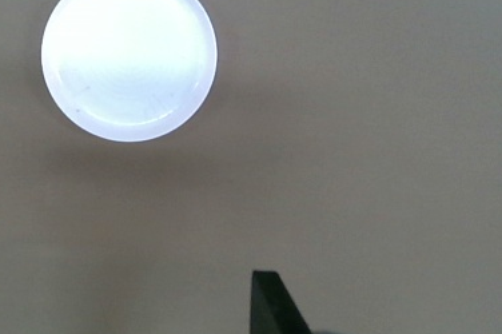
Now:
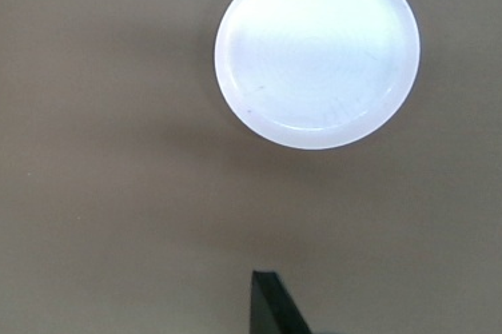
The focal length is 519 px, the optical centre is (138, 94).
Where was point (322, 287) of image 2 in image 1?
[155, 270]
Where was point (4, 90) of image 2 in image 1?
out of view
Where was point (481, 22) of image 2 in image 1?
[263, 24]
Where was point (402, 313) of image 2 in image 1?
[224, 283]
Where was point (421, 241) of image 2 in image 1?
[233, 216]
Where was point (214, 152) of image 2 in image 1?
[48, 152]
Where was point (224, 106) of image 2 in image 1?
[54, 106]
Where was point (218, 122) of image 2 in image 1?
[50, 122]
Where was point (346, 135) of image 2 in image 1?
[164, 127]
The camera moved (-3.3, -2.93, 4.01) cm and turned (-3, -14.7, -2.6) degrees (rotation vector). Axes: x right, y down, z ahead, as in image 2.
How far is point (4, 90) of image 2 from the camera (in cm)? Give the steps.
Match in image 1: out of view, so can't triangulate
Depth ≈ 59.2 cm
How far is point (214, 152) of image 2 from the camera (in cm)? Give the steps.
Match in image 1: (48, 152)
Lens distortion: small
Corrected for the turn = (48, 152) rotated by (3, 14.7, 2.6) degrees = (180, 123)
Disparity in x = 180 - 214 = -34 px
Pixels from centre = 180 - 138 = 42 px
Depth = (focal length · move right - pixels from centre · move ahead) / disparity = (519 · (-3.3) - 42 · 4.01) / (-34) = (-1712.7 - 168.42) / (-34) = -1881.12 / (-34) = 55.3 cm
